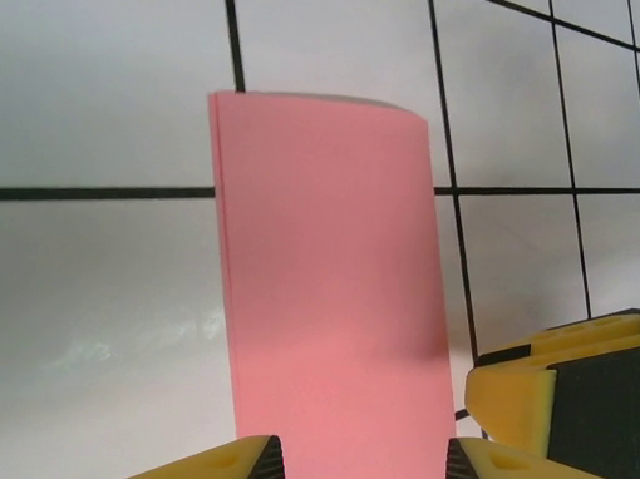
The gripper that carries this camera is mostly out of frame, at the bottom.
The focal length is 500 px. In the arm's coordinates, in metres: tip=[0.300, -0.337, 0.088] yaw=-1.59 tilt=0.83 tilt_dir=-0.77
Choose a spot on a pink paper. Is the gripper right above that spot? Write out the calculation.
Pink paper: at (336, 326)
Spot straight below the gripper: (212, 407)
Error right in the image ≈ 0.047 m
Error up in the image ≈ 0.027 m
Image right, in the arm's axes = (cos(yaw), sin(yaw)) = (cos(-1.59), sin(-1.59)) = (-0.019, -1.000)
Image up, in the arm's axes = (-sin(yaw), cos(yaw)) = (1.000, -0.019)
Move = error right × image right + error up × image up = 0.047 × (-0.019, -1.000) + 0.027 × (1.000, -0.019) = (0.026, -0.048) m
Goal = tip + move = (0.300, -0.337) + (0.026, -0.048) = (0.326, -0.385) m
Length of the move = √(0.026² + (-0.048)²) = 0.055 m
Lined up (within 0.02 m)? 0.055 ≥ 0.02, so no
